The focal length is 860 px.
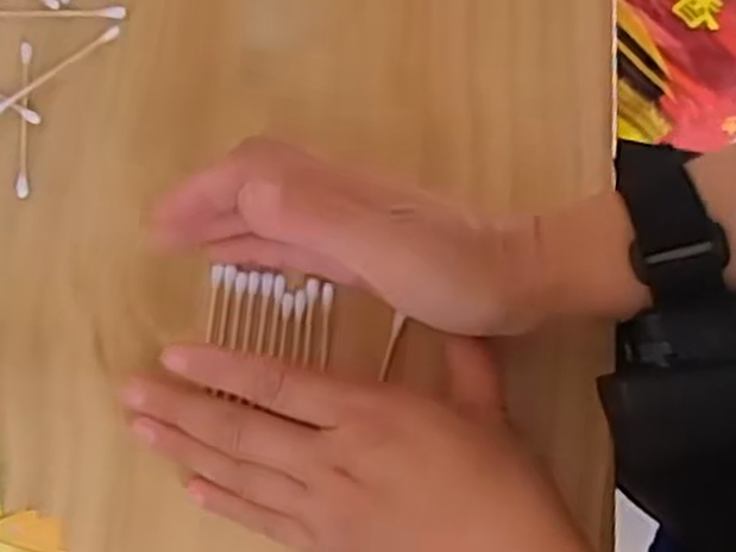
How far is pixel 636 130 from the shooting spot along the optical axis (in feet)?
3.08

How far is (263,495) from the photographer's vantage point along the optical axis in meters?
0.32

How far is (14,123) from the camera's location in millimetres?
361

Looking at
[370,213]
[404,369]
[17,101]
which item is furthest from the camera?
[17,101]

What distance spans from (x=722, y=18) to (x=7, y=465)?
0.93 m

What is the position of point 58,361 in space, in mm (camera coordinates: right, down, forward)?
(-127, 35, 346)

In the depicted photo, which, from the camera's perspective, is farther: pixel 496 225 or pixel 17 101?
pixel 17 101

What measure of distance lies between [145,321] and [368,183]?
12.0 cm

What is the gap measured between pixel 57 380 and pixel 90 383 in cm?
1.4

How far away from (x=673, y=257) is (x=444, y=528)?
114 millimetres

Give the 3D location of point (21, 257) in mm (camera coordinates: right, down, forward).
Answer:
(-146, -8, 353)

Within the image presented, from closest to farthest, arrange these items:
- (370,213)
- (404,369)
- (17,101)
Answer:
(370,213)
(404,369)
(17,101)

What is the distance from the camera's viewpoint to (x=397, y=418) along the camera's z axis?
0.30 metres

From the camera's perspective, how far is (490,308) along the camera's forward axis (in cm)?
28.8

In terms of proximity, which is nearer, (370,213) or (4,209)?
(370,213)

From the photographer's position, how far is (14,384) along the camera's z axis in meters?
0.34

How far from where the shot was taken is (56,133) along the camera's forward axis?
0.36m

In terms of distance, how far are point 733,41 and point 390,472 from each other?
86.2 centimetres

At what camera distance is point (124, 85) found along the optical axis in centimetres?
37.5

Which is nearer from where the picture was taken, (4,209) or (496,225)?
(496,225)

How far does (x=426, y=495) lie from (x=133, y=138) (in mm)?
198

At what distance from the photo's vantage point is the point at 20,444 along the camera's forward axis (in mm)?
337

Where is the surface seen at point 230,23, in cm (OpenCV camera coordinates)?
(-6.2, -11.4, 38.5)
